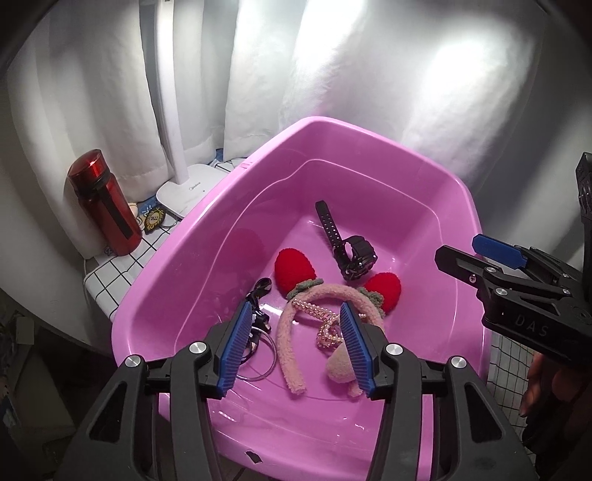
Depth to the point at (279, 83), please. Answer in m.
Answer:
~0.36 m
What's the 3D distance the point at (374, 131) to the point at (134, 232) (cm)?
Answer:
~45 cm
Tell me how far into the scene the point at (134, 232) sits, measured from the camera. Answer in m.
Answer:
~0.32 m
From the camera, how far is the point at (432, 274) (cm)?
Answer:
~25 cm
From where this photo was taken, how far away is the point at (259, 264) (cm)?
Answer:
~31 cm
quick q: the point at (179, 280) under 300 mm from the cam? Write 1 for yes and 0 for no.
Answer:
1
